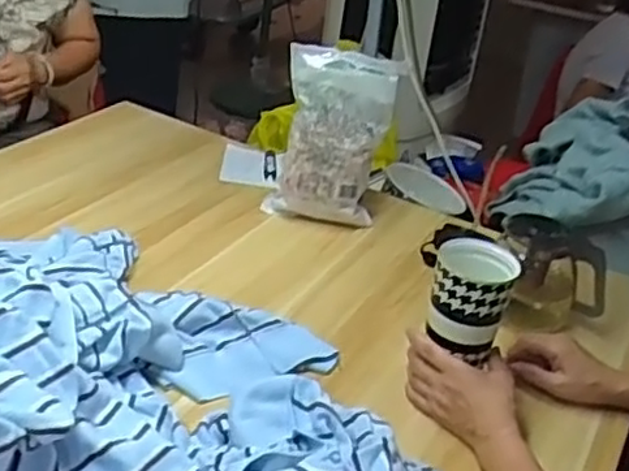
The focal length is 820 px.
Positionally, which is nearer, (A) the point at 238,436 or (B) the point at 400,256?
(A) the point at 238,436

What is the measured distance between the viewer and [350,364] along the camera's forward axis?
3.126 ft

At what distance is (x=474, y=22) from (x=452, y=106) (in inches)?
16.40

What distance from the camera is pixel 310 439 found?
769 mm

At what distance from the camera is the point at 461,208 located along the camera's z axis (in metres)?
1.432

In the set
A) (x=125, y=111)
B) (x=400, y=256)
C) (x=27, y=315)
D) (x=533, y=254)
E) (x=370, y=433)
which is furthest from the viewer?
(x=125, y=111)

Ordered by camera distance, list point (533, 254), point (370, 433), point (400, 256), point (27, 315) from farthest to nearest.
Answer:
point (400, 256)
point (533, 254)
point (370, 433)
point (27, 315)

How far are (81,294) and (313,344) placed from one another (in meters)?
0.273

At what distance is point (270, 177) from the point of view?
4.317 ft

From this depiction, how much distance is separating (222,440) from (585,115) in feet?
3.331

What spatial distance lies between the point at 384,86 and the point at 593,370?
467 mm

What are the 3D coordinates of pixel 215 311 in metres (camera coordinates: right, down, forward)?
(-0.113, 0.087, 0.928)

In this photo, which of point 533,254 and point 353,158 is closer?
point 533,254

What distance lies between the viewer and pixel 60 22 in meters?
1.509

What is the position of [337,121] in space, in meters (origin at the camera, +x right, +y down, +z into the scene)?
(0.033, -0.160, 1.148)

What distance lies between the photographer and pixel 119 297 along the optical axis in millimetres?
845

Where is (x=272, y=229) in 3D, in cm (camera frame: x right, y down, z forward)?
(-6.1, -0.9, 118.6)

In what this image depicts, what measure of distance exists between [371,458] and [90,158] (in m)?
0.784

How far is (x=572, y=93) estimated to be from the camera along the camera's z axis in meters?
2.445

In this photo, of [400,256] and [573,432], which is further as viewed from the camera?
[400,256]

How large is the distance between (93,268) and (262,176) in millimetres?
407

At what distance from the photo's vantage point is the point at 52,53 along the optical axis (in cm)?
151.9

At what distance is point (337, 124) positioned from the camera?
1149 millimetres
